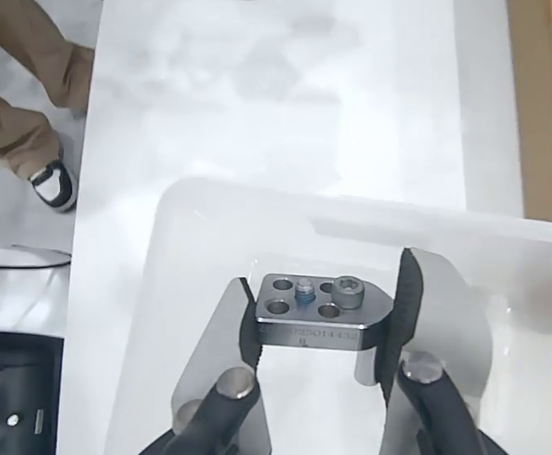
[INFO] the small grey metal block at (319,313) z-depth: 4.5 inches
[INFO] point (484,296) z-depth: 8.6 inches
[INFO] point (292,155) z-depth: 11.2 inches
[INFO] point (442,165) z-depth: 9.9 inches
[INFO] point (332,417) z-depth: 9.3 inches
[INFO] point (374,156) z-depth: 10.5 inches
